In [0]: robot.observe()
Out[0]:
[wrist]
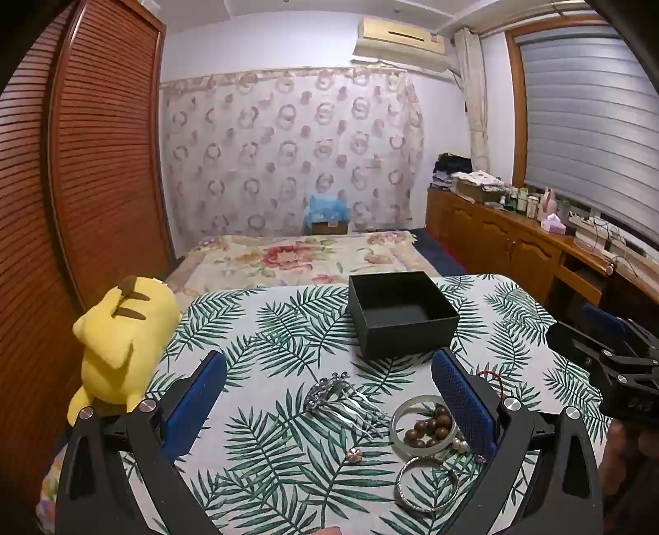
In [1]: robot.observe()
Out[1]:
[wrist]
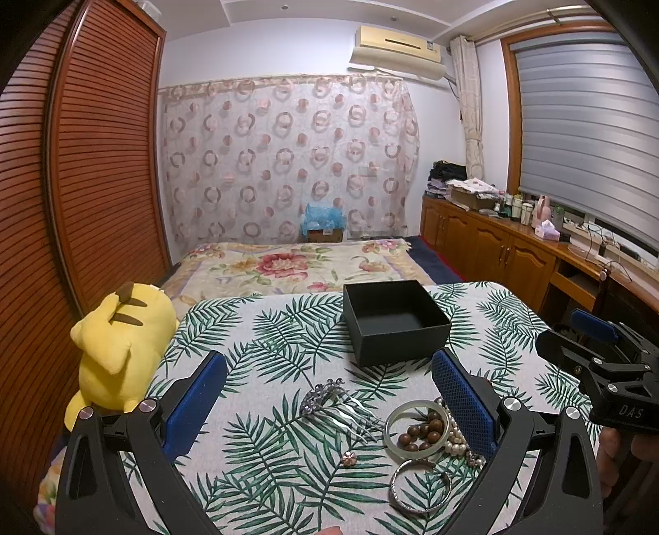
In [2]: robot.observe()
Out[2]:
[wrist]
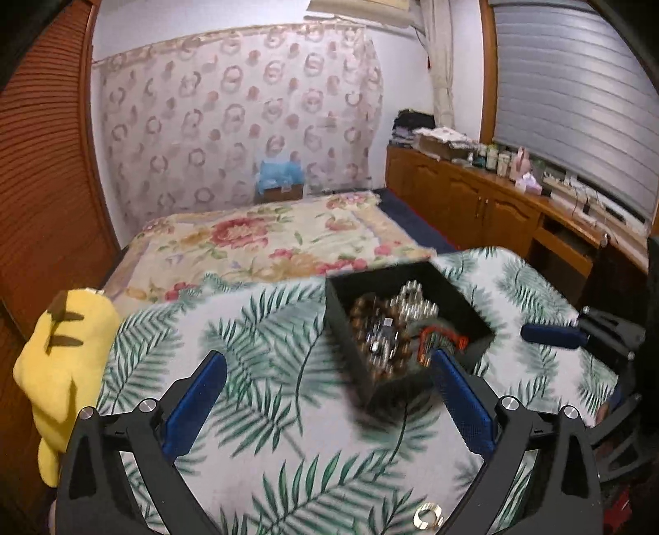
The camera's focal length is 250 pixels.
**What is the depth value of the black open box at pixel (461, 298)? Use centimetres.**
23.4 cm

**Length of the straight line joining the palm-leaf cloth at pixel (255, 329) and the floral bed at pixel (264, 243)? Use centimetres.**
77.3 cm

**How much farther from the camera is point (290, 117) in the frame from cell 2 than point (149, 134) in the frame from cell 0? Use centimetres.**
81.3 cm

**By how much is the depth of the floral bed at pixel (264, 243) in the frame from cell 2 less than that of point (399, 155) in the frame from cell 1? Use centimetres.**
102.3 cm

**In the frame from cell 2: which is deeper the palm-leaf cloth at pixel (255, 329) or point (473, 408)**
the palm-leaf cloth at pixel (255, 329)

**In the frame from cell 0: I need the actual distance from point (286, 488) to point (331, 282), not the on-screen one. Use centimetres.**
90.2 cm

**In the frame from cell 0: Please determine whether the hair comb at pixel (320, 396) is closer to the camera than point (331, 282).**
yes

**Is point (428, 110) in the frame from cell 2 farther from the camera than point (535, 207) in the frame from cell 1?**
yes

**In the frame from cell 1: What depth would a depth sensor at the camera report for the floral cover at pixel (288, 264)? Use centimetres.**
130.7 cm

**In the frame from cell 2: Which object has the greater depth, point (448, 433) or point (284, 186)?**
point (284, 186)

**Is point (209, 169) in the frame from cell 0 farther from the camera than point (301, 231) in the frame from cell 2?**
yes

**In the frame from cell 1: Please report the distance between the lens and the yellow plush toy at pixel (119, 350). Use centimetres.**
39.0 cm

